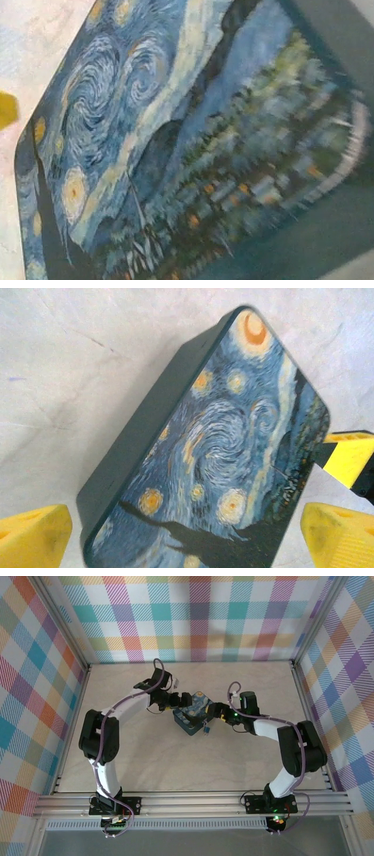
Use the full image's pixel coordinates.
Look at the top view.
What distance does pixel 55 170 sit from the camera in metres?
0.189

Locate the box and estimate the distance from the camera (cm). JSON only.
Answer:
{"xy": [190, 124], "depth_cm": 11.9}

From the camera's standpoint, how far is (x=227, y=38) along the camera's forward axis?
112mm

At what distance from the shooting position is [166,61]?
0.132m

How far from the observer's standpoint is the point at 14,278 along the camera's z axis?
1.370 ft

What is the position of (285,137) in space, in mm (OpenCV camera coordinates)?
(22, -1, 93)

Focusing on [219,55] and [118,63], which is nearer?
[219,55]

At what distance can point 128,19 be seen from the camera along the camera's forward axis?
155 millimetres

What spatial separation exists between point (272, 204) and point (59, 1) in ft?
1.331

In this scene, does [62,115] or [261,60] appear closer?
[261,60]

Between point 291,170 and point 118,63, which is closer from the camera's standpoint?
point 291,170

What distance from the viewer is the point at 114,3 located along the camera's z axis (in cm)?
16.5

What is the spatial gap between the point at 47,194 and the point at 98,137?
51 millimetres

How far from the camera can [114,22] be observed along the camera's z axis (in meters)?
0.163

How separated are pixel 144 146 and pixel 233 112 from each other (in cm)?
4.0

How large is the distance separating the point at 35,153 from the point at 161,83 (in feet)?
0.351

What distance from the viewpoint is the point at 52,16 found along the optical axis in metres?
0.442

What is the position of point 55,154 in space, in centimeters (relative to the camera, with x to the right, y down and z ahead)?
(-6.0, 0.7, 19.0)
